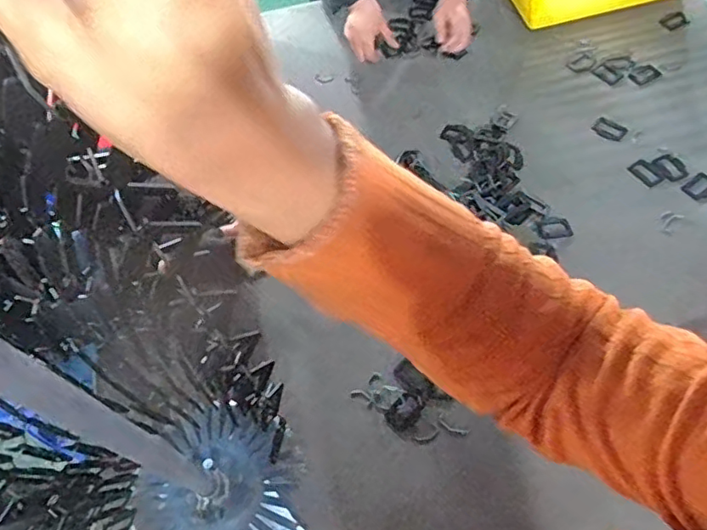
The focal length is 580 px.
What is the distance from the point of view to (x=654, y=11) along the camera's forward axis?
1.157 meters

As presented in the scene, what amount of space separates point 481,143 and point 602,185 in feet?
0.681

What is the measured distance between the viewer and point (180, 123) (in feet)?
0.489

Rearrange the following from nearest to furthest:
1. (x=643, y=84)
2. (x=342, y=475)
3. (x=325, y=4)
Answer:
(x=342, y=475)
(x=643, y=84)
(x=325, y=4)

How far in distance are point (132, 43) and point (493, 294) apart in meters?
0.172

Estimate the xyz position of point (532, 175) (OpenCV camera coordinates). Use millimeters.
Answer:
(294, -148, 960)

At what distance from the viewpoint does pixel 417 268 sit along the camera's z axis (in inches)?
8.56

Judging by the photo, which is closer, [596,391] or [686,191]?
[596,391]

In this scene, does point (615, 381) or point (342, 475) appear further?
point (342, 475)

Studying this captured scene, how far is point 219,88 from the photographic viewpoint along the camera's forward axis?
0.147 m

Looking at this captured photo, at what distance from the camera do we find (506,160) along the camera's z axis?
3.191 feet

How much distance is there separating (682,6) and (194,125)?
4.300 ft

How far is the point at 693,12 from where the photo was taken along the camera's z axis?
1.161 metres

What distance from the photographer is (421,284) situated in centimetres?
22.1

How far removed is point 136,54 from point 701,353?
24.7cm

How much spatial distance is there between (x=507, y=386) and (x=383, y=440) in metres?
0.501

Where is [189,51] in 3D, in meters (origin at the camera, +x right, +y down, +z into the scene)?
(-0.040, -0.052, 0.140)

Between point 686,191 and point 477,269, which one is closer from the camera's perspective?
point 477,269

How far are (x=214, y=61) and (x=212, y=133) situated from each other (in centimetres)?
1.9

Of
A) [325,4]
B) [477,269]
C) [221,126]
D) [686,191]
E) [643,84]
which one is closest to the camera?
[221,126]

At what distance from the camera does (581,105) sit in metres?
1.038

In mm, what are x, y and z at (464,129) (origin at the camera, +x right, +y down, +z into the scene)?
(193, -237, 1017)

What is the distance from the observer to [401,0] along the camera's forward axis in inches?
47.96
